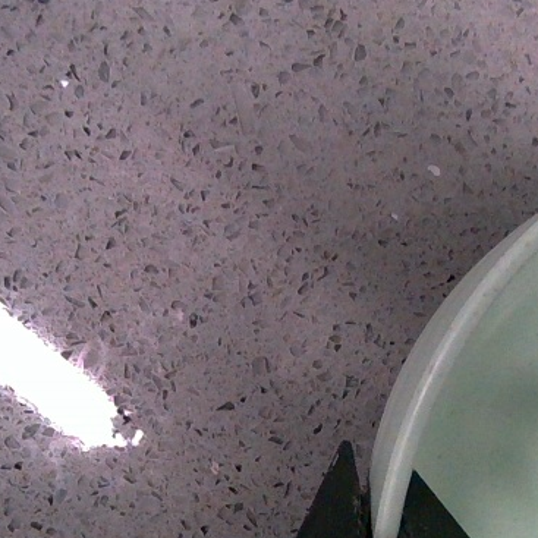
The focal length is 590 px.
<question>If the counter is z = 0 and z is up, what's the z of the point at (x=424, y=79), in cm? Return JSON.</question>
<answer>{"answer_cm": 0.0}</answer>
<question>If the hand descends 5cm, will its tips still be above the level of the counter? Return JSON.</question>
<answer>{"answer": false}</answer>
